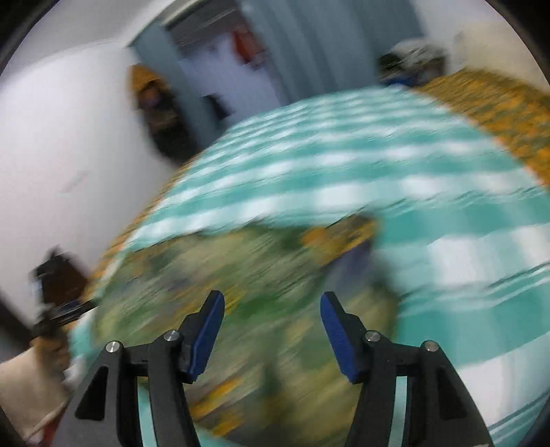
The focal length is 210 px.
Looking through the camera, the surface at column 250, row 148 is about 0.79m away.
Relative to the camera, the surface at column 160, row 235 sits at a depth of 0.53m.
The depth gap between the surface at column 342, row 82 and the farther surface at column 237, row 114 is 1.58m.
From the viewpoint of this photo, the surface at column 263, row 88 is 2.94m away.
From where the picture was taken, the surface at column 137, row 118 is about 1.79m away.
